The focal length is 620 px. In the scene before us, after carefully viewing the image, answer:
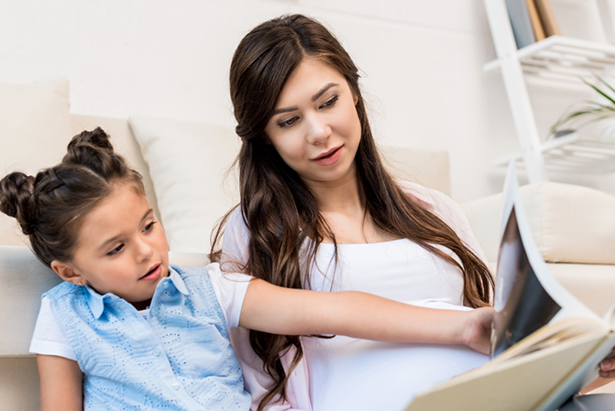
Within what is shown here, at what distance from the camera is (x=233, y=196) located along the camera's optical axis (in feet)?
5.22

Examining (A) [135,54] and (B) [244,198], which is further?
(A) [135,54]

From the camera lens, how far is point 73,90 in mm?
1790

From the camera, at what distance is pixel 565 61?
104 inches

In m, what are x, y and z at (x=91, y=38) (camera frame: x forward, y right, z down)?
(1.82, -0.64, -0.49)

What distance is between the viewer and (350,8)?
2.35m

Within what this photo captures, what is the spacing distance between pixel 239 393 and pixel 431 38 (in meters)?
2.00

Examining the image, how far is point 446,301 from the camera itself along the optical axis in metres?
1.01

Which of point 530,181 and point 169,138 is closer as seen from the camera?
point 169,138

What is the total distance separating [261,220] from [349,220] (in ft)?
0.55

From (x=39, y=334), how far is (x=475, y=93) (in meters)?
2.20

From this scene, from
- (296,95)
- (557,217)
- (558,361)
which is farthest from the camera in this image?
(557,217)

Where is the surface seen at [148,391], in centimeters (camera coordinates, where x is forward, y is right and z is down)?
(79, -20, 24)

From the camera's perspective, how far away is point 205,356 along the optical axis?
2.79ft

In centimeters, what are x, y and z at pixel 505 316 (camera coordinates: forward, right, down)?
(61, 19, 11)

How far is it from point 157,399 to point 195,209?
806mm

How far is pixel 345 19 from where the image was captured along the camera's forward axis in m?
2.33

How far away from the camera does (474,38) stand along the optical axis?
8.71ft

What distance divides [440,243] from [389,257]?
11 centimetres

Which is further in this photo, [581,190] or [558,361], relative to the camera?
[581,190]

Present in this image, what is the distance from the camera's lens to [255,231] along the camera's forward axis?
3.43ft

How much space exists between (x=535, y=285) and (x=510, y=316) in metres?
0.05

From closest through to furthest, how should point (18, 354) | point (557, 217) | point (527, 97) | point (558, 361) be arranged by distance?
point (558, 361), point (18, 354), point (557, 217), point (527, 97)
